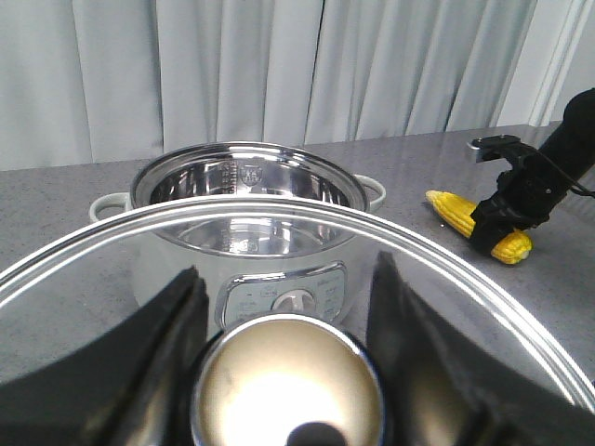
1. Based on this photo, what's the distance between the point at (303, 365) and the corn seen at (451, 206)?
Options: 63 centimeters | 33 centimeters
63 centimeters
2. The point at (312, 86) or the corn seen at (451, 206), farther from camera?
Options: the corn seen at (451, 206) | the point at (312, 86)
the point at (312, 86)
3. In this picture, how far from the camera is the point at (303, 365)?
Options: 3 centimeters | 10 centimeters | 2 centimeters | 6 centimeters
10 centimeters
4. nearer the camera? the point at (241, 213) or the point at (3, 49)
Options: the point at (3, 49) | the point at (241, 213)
the point at (241, 213)
